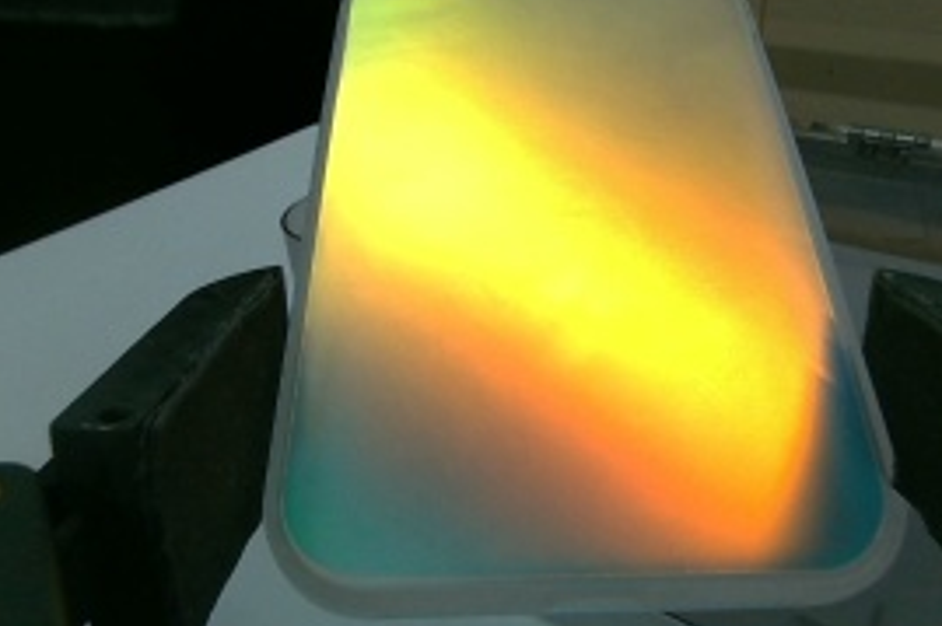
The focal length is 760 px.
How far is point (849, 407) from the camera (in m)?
0.090
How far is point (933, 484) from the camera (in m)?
0.083
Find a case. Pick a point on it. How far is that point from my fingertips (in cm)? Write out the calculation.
Where the fingertips would meet: at (570, 309), depth ≈ 11.2 cm
Case: at (579, 438), depth ≈ 8.7 cm
Forward = object depth - fingertip depth = 8.7 - 11.2 = -2.5 cm
Right of the fingertips ≈ -0.1 cm
Down from the fingertips ≈ 1.3 cm
Total distance = √(forward² + right² + down²) = √((-2.5)² + (-0.1)² + 1.3²) = 2.8 cm
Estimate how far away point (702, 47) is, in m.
0.142
